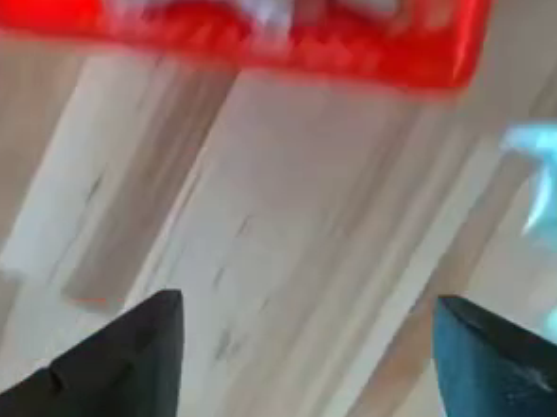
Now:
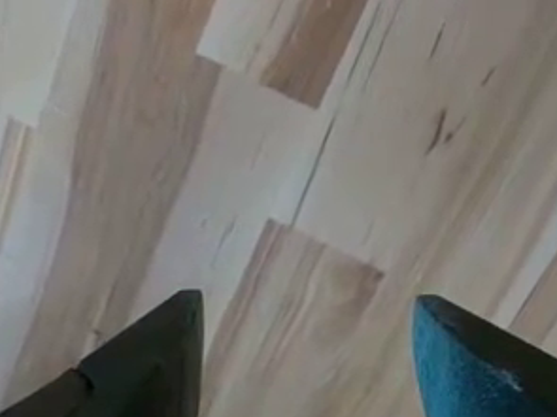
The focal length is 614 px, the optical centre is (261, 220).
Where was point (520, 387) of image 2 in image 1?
on the gripper
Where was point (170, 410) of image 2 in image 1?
on the gripper
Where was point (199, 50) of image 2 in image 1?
[0, 262]
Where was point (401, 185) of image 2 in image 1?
[193, 388]
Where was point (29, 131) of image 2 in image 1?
out of view
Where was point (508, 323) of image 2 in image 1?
out of view
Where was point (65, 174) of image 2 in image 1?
out of view
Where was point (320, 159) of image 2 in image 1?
hidden
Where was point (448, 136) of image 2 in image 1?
[233, 348]
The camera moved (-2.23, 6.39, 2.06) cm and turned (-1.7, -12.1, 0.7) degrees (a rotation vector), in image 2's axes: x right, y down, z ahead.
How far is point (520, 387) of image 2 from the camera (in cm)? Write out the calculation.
Match in image 1: it moves with the camera, so can't triangulate
Depth ≈ 7.2 cm
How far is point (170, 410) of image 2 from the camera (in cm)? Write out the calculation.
Match in image 1: it moves with the camera, so can't triangulate
Depth ≈ 8.2 cm
